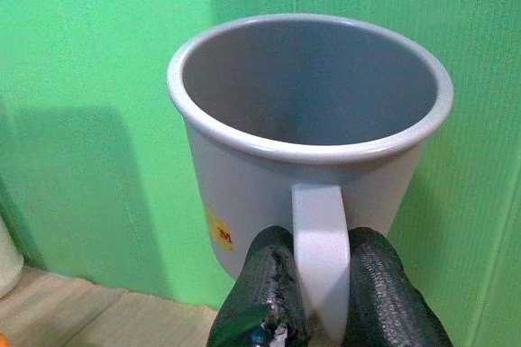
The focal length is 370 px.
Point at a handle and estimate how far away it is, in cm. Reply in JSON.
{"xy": [319, 220], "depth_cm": 8.0}
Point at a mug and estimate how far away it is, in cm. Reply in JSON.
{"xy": [311, 112], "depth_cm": 16.5}
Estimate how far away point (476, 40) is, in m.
0.167
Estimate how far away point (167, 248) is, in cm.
31.6
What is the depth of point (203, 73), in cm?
12.7
